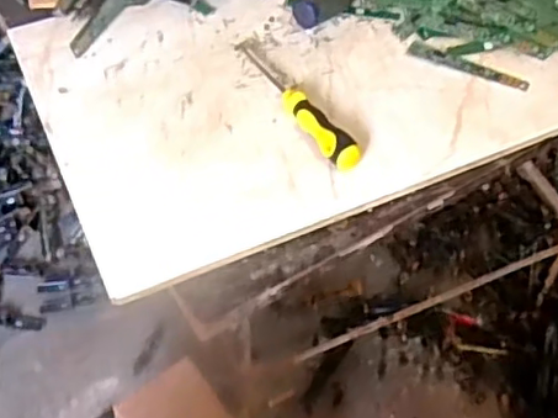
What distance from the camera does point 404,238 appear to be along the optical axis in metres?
1.012

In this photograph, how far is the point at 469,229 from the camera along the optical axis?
3.309 ft

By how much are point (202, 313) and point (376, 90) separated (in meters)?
0.226

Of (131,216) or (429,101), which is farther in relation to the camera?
(429,101)

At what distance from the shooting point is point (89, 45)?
0.606 metres

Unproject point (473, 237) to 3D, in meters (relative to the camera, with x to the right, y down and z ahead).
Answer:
(0.259, 0.038, 1.002)

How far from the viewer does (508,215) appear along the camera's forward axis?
99.5cm

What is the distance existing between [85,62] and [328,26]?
197 mm

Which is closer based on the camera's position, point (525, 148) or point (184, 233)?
point (184, 233)

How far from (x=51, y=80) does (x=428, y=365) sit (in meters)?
0.558

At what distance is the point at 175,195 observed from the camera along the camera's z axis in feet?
1.722

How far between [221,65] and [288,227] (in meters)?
0.163

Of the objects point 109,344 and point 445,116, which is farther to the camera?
point 109,344

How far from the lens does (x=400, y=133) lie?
552mm

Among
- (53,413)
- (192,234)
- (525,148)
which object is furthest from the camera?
(53,413)

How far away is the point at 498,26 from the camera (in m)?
0.613

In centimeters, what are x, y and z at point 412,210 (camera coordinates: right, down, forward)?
(9.3, 0.1, 53.0)

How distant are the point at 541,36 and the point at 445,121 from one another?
12.2 cm

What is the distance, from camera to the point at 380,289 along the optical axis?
0.965 metres

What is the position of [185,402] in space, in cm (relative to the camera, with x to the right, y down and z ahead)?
(-9.8, 20.3, 79.3)

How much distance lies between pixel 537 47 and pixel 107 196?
1.161 feet

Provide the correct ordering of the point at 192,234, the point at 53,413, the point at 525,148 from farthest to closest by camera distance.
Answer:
the point at 53,413, the point at 525,148, the point at 192,234

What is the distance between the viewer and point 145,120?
56.6 centimetres
